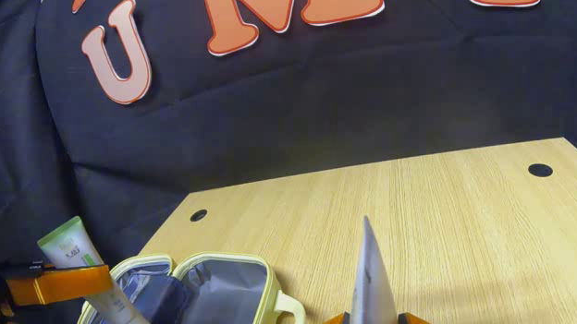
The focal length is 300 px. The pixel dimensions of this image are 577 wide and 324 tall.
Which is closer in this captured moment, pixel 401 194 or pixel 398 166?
pixel 401 194

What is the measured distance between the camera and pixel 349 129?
66.9 centimetres

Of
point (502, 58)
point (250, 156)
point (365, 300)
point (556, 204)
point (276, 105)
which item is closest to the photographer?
point (365, 300)

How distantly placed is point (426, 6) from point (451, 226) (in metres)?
0.476

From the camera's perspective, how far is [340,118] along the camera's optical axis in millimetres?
655

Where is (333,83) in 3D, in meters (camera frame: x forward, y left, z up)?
(0.606, -0.087, 0.188)

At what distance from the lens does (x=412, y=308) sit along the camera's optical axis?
0.333 m

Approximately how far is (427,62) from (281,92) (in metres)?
0.316

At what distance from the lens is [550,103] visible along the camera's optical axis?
48.3cm

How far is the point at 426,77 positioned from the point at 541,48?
0.280 m

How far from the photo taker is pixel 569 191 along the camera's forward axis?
37.9 centimetres

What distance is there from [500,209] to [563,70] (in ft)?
1.356

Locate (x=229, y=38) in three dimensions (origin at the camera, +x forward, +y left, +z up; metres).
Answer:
(0.582, 0.141, 0.297)

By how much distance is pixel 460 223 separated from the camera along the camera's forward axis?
0.443m

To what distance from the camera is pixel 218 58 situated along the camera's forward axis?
619 mm

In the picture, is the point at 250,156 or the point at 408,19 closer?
the point at 408,19

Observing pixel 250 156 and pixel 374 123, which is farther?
pixel 250 156

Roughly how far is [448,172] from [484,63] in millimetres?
289

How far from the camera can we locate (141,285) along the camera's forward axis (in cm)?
54.7

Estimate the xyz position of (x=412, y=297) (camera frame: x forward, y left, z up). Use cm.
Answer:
(35.0, -16.6, -21.6)

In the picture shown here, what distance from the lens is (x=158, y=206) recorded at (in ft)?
3.091

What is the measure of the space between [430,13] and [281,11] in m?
0.286

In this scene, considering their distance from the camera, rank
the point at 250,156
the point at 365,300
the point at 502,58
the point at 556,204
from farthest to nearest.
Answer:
the point at 250,156 → the point at 502,58 → the point at 556,204 → the point at 365,300
